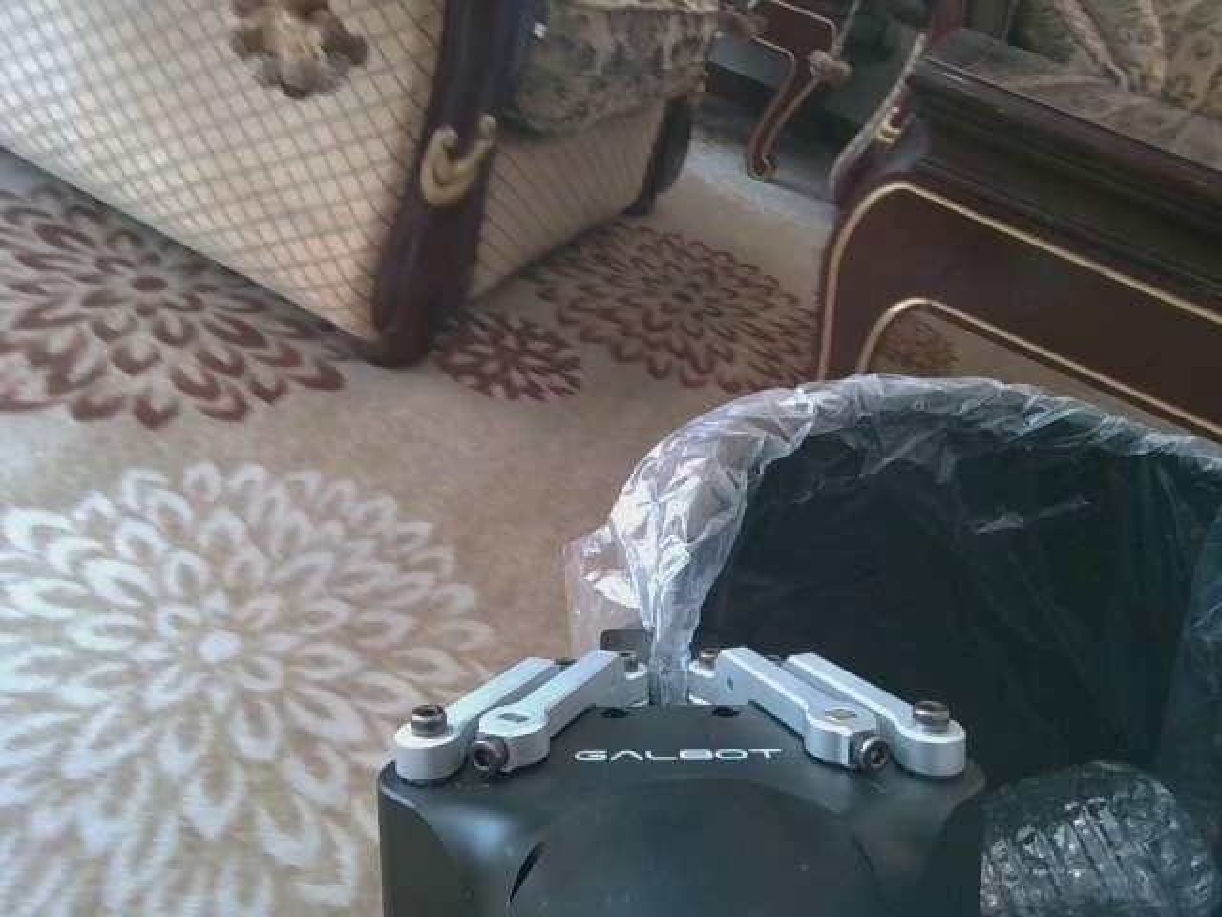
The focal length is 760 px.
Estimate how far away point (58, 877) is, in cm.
46.8
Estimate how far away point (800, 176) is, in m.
2.168
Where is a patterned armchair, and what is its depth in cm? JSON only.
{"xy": [443, 138], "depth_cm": 78.0}
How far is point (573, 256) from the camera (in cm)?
134.4
